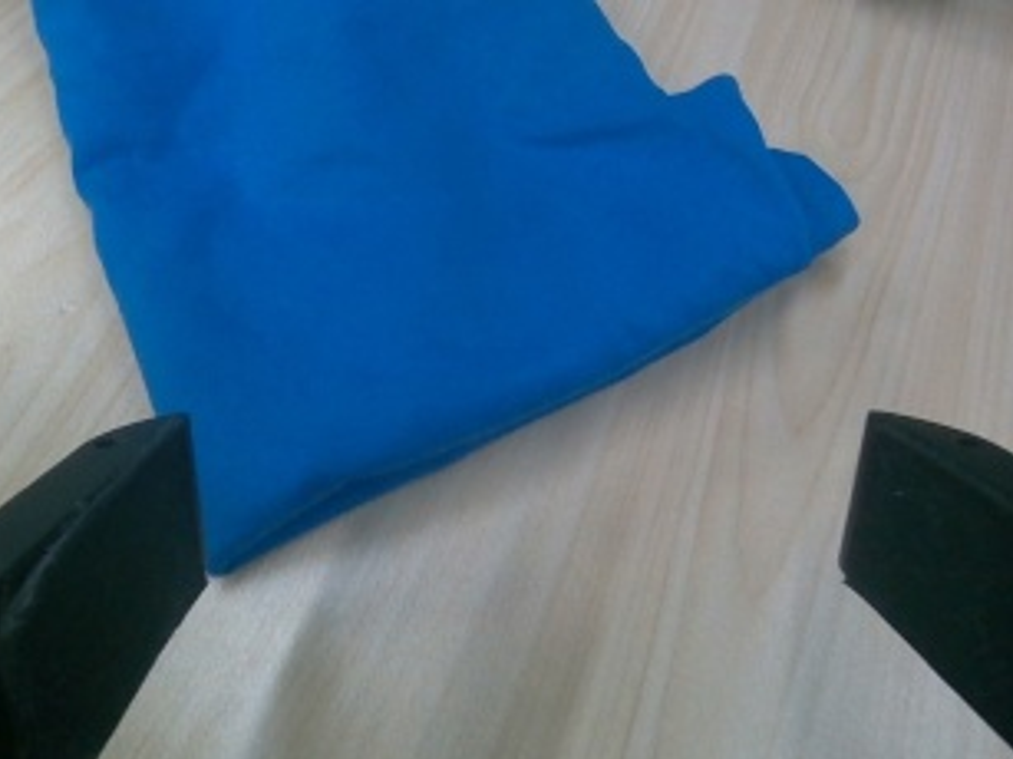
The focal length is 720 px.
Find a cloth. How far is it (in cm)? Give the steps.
Position in the image: (410, 232)
Opposite edges: (116, 292), (729, 77)
Size in pixels = sqrt((729 - 116)^2 + (292 - 77)^2) = 650 px
Real size ≈ 15.1 cm
Distance from the camera = focal length * real size / size in pixels = 720 * 15.1 / 650 = 16.7 cm
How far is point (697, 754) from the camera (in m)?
0.128
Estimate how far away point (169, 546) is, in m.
0.083
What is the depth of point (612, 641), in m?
0.137
